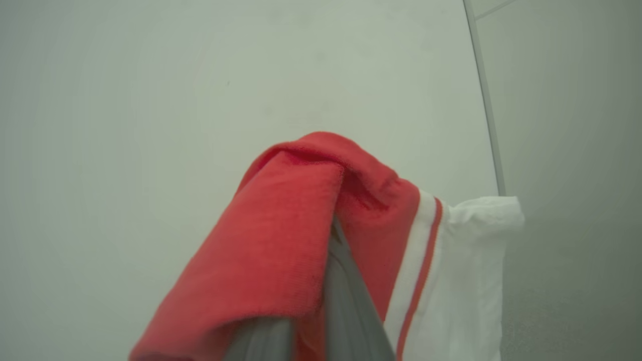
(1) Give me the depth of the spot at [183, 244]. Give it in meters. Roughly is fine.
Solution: about 0.40 meters
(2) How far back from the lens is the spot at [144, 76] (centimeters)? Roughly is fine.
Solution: about 36 centimeters
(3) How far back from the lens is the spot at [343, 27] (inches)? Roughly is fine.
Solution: about 20 inches
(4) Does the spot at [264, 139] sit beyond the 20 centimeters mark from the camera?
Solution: yes
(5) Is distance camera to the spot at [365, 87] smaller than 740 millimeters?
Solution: yes
